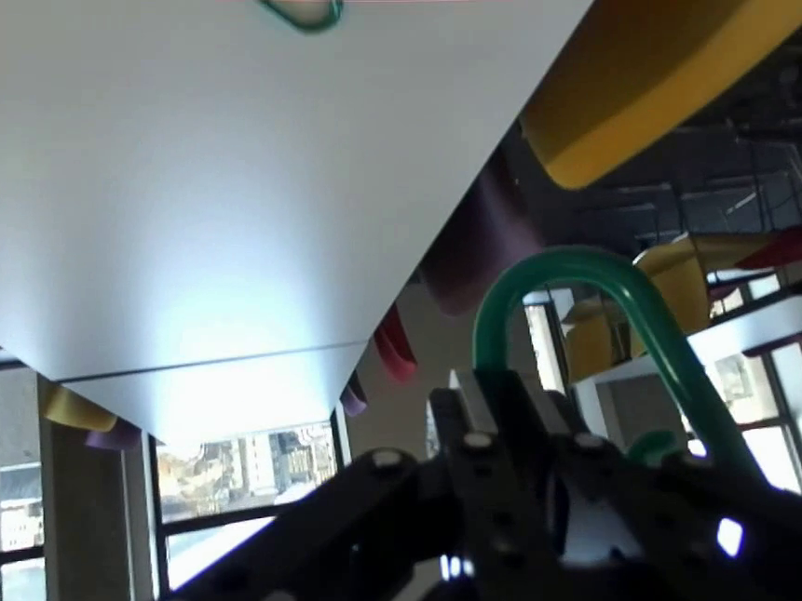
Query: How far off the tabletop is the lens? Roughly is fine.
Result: 15in
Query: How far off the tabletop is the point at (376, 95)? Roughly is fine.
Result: 0in
